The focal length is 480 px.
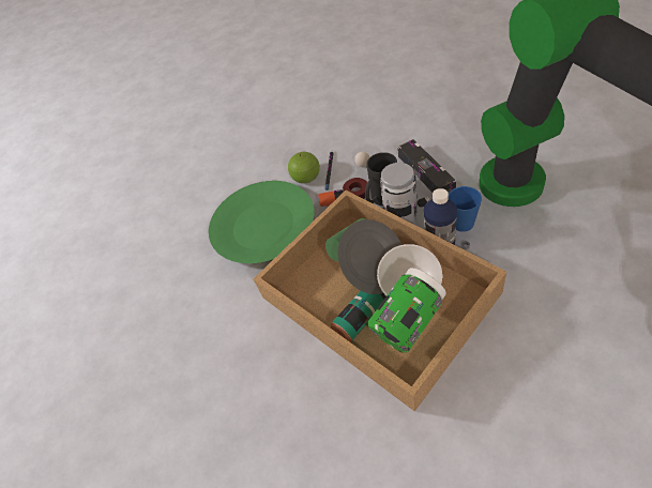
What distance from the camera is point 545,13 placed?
712 mm

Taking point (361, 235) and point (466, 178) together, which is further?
point (466, 178)

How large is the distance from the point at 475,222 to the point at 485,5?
3.203 ft

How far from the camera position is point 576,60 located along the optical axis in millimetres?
763

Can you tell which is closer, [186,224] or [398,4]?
[186,224]

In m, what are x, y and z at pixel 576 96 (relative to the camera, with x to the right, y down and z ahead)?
(0.669, -0.393, 1.270)

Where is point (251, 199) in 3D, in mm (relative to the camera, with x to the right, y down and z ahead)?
(-193, -115, 1232)

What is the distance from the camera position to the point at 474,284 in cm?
97.3

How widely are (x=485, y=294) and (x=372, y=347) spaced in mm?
236

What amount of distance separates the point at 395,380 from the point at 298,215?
0.507 m

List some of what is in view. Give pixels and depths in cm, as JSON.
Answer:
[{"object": "jar", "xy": [407, 309], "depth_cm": 81.1}, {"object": "can", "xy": [357, 315], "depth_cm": 91.9}, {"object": "plate", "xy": [365, 253], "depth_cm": 95.7}, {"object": "box", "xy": [425, 167], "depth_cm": 115.2}]

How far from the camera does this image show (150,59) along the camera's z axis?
5.971 ft

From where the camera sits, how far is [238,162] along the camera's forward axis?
1.350m

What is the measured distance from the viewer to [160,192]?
1329 mm

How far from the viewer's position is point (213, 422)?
2.936 feet

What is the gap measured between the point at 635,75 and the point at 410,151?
1.763 ft

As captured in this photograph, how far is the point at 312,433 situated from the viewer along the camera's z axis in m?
0.850

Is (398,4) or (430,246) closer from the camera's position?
(430,246)
